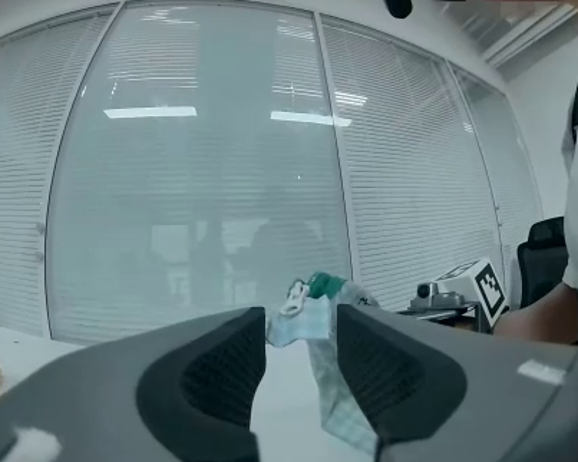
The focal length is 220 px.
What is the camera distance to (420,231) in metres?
0.851

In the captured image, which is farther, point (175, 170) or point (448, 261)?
point (448, 261)

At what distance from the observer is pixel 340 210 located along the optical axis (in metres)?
0.771

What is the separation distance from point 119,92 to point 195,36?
42.1 centimetres

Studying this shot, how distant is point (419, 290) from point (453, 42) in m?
2.392

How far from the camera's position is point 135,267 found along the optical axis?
0.611 metres

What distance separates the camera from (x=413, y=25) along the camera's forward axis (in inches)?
41.87

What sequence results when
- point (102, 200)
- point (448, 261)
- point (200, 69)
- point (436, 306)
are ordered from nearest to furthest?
point (436, 306) → point (102, 200) → point (200, 69) → point (448, 261)

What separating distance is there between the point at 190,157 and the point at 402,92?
110.0 centimetres

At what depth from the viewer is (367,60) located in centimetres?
89.8

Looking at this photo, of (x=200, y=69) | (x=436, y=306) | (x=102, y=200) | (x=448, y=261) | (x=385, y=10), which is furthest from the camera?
(x=385, y=10)

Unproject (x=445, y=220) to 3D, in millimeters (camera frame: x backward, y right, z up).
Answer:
(-896, 749, 33)

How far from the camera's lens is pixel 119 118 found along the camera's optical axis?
2.031ft

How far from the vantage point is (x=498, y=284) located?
201mm

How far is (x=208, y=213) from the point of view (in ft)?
2.213

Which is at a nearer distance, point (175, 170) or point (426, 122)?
point (175, 170)

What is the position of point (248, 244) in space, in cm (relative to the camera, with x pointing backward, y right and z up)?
(-69.4, -12.9, -4.5)

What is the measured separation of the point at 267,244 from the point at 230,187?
225mm

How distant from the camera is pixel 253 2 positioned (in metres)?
0.769

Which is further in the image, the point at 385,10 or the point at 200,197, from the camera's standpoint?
the point at 385,10

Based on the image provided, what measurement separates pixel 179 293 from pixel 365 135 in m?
0.916

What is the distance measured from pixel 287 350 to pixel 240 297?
21.4 cm

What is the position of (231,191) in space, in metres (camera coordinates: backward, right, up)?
(-0.695, -0.190, 0.127)
